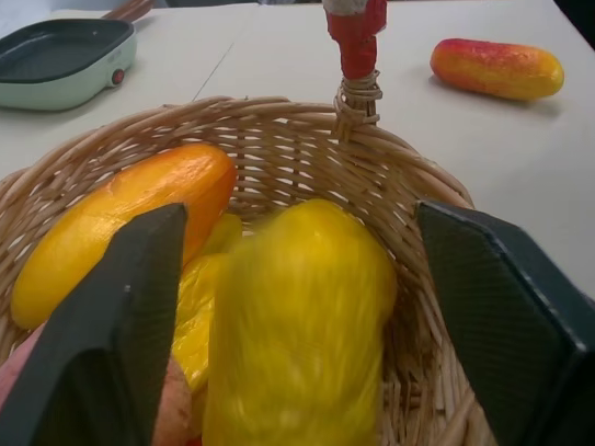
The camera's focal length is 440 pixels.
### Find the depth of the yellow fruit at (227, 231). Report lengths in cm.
about 23.8 cm

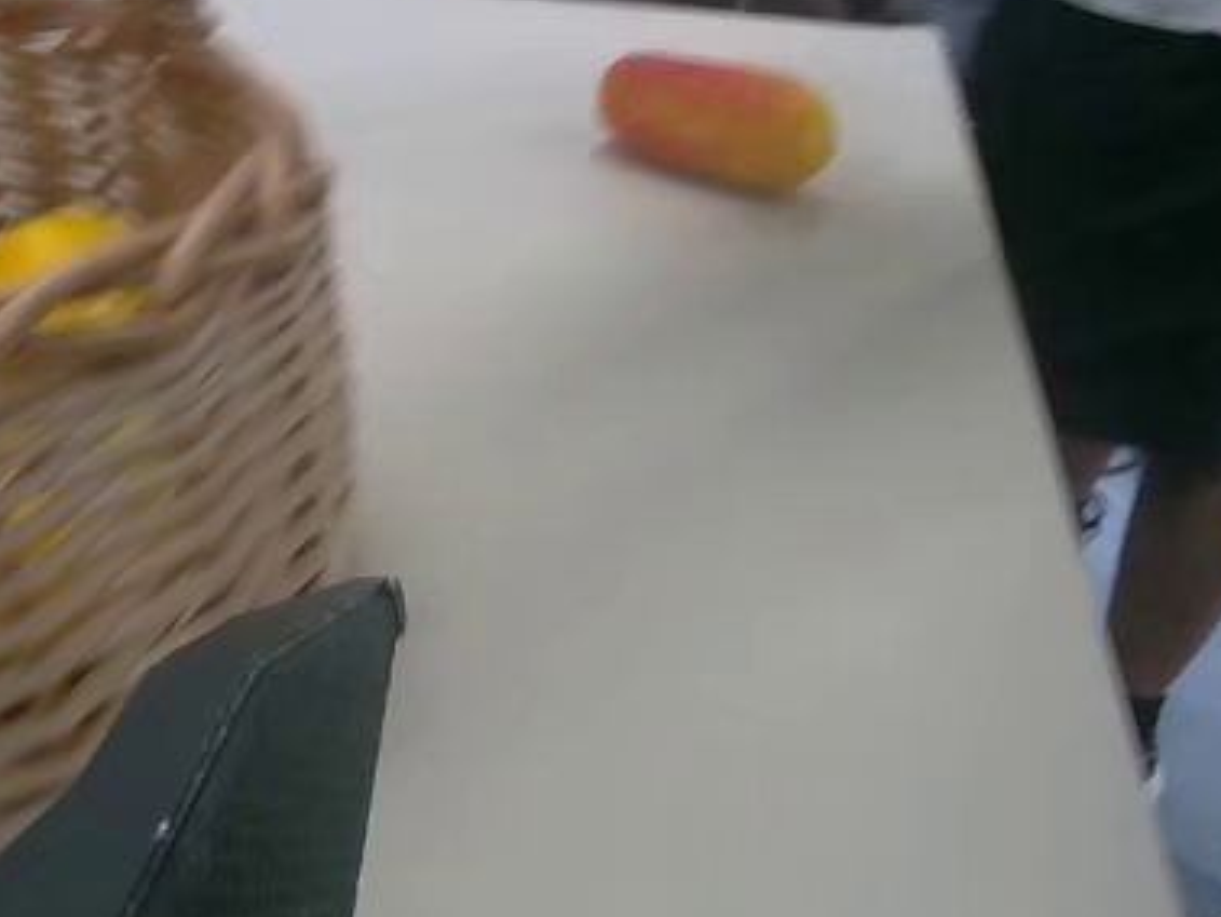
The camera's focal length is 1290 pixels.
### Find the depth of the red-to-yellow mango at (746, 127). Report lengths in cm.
about 50.7 cm

